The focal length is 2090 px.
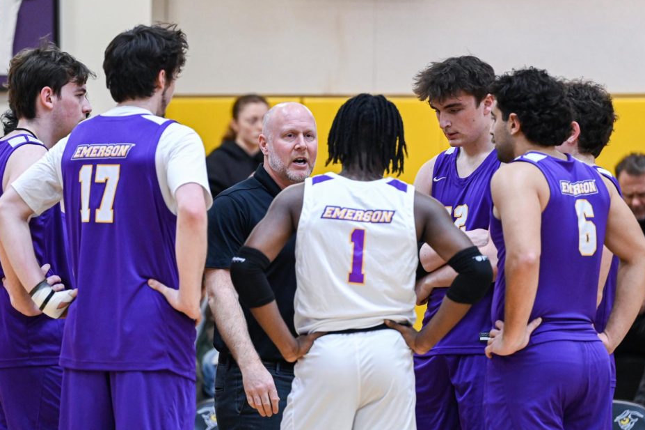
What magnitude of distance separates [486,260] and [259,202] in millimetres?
1678

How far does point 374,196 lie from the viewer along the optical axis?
6.87 meters

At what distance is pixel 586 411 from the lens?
24.1ft

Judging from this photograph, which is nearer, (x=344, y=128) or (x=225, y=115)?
(x=344, y=128)

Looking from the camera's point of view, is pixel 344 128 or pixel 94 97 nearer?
pixel 344 128

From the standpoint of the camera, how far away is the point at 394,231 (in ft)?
22.4

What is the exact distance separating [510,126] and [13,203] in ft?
6.06

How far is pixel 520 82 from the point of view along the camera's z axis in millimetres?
7639

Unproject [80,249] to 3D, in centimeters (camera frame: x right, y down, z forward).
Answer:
(-81, 11, 698)

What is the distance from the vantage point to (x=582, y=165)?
770 centimetres

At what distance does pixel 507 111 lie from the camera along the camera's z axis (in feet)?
25.4

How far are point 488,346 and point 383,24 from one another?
9.45 m

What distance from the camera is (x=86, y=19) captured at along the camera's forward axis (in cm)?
1478

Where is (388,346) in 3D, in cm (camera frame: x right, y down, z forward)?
(22, 43, 681)

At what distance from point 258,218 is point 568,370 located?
5.48ft

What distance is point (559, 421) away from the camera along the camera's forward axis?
285 inches

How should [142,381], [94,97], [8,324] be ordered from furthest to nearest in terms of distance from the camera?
[94,97]
[8,324]
[142,381]

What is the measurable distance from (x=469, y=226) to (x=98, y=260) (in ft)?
7.00

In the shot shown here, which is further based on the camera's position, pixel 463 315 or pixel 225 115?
pixel 225 115

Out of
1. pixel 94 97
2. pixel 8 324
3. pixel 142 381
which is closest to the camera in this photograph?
pixel 142 381

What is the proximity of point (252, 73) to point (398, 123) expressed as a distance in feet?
31.9

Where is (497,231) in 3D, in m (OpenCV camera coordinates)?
(0.65, 0.06, 7.73)

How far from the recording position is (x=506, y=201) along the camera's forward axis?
7.26 m
